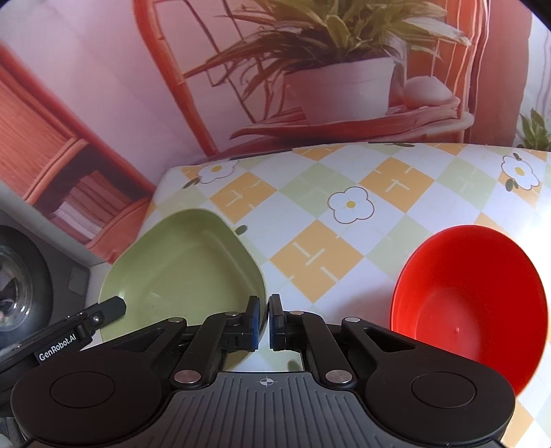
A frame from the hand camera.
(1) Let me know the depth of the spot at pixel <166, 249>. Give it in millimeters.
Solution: 201 mm
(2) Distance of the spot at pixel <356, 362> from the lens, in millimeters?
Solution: 71 mm
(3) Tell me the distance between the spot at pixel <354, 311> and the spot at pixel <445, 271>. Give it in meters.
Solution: 0.073 m
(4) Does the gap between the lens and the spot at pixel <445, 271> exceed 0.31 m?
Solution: No
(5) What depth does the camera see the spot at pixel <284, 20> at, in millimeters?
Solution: 186 mm
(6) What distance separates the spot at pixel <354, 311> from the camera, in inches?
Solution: 6.9 in
